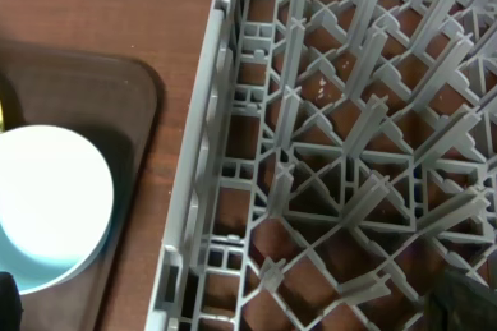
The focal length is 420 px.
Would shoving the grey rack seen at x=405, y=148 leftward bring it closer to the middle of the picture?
Yes
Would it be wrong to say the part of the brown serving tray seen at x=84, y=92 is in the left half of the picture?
No
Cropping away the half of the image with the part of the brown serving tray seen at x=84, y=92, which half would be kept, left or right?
Right
